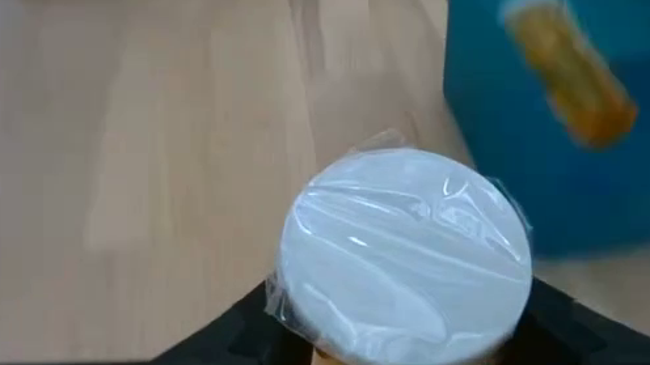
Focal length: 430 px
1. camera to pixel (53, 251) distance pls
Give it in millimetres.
162 millimetres
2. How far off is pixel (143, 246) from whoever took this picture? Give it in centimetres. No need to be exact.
16 centimetres
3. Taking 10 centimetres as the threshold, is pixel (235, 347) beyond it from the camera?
No
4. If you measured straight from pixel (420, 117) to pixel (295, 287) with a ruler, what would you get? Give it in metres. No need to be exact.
0.14 metres
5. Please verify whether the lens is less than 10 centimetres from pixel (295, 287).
Yes
